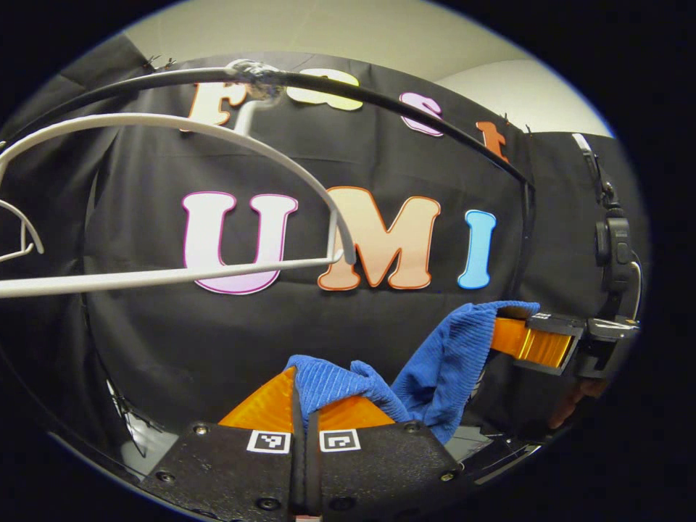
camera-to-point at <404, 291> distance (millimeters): 620
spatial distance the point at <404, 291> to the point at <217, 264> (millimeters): 497
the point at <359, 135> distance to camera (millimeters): 546
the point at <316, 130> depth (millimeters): 529
